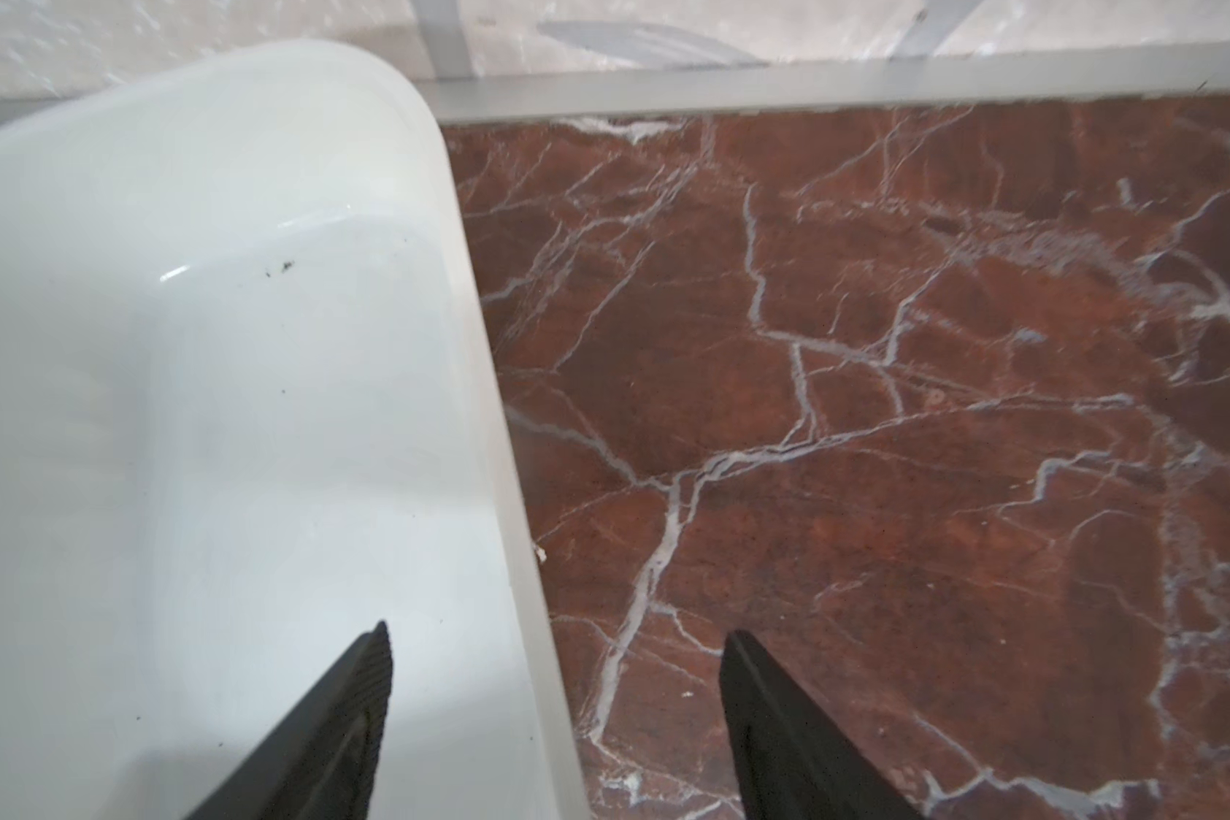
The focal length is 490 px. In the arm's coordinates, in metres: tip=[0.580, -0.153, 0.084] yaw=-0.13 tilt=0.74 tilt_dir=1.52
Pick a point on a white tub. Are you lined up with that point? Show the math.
White tub: pixel (185, 453)
Where the gripper would land if lowered straight down: (569, 600)
Gap right in the image ≈ -0.144 m
Gap up in the image ≈ 0.048 m
Image right, in the arm's axes = (cos(yaw), sin(yaw)) = (cos(-0.13), sin(-0.13)) = (0.992, -0.130)
Image up, in the arm's axes = (-sin(yaw), cos(yaw)) = (0.130, 0.992)
Move = gap right × image right + gap up × image up = -0.144 × (0.992, -0.130) + 0.048 × (0.130, 0.992) = (-0.137, 0.066) m
Target = tip + move = (0.580, -0.153) + (-0.137, 0.066) = (0.443, -0.087) m
Distance to move = √((-0.137)² + 0.066²) = 0.152 m
Lined up (within 0.02 m)? 0.152 ≥ 0.02, so no
